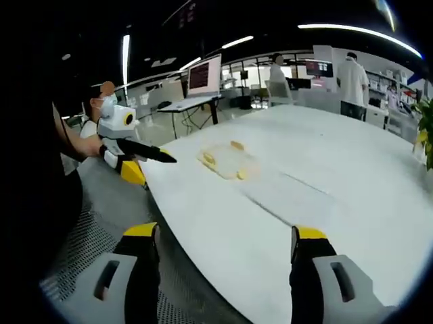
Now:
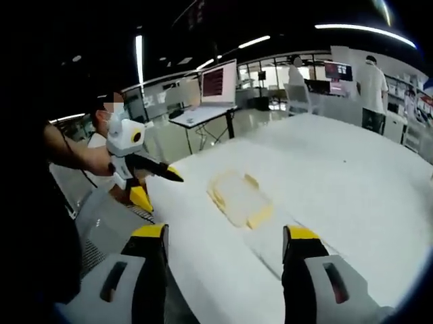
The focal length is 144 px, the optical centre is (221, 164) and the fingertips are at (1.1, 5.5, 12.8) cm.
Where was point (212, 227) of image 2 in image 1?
[205, 182]
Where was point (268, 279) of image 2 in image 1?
[261, 216]
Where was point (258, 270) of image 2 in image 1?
[250, 209]
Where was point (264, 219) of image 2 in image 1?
[254, 173]
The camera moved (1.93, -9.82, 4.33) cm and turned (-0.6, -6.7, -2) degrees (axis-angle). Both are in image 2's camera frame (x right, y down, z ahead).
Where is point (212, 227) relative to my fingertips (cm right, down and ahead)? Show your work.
Same point in image 1: (205, 182)
Lens distortion: too large to triangulate
Depth by eye ≈ 28.6 cm
Right of the camera ≈ -2.0 cm
Down from the camera ≈ 13.6 cm
From the fingertips = (right, down, depth) - fingertips = (-2.0, 13.6, 28.6) - (1.1, 5.5, 12.8) = (-3.1, 8.1, 15.8) cm
Between the fingers? no
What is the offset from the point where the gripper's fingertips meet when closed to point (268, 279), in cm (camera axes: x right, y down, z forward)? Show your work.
Same point in image 1: (261, 216)
Lens distortion: too large to triangulate
Depth by eye ≈ 16.8 cm
Right of the camera ≈ 7.5 cm
Down from the camera ≈ 18.7 cm
From the fingertips = (right, down, depth) - fingertips = (7.5, 18.7, 16.8) - (1.1, 5.5, 12.8) = (6.4, 13.2, 4.0) cm
Between the fingers? no
